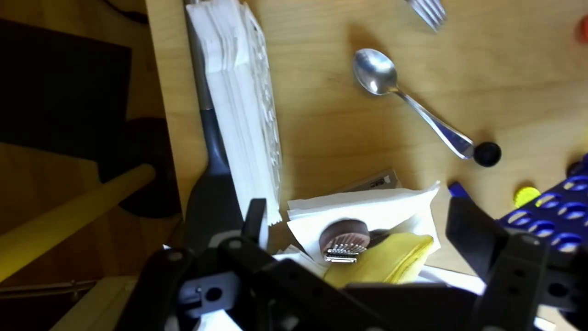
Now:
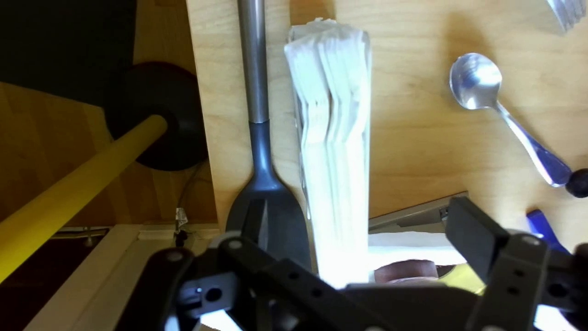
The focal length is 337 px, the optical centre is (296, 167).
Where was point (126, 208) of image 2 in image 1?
[115, 260]
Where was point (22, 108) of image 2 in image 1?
[21, 167]
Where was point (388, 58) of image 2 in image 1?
[307, 59]
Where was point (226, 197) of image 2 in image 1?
[187, 185]
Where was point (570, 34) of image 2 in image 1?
[442, 34]
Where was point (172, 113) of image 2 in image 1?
[160, 161]
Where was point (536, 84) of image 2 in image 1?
[427, 73]
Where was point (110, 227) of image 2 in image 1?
[97, 280]
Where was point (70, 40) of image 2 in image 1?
[69, 103]
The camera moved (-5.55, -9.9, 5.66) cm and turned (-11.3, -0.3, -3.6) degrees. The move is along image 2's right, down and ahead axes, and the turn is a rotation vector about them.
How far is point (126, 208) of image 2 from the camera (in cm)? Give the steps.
Same point in image 1: (115, 260)
Lens distortion: small
Without the rotation = (115, 260) rotated by (11.3, 0.3, 3.6) degrees = (119, 180)
Parallax in y = 180 - 208 = -28 px
Pixels from centre = 180 - 167 = 13 px
Depth = (focal length * move down - pixels from centre * move ahead) / parallax = (337 * (-9.9) - 13 * 5.66) / (-28) = (-3336.3 - 73.58) / (-28) = -3409.88 / (-28) = 121.8 cm
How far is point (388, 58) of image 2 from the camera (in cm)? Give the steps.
Same point in image 1: (307, 59)
Lens distortion: small
Without the rotation = (307, 59) rotated by (11.3, 0.3, 3.6) degrees = (319, -19)
Parallax in y = -19 - 58 = -77 px
Pixels from centre = -19 - 167 = -186 px
Depth = (focal length * move down - pixels from centre * move ahead) / parallax = (337 * (-9.9) - (-186) * 5.66) / (-77) = (-3336.3 - (-1052.76)) / (-77) = -2283.54 / (-77) = 29.7 cm
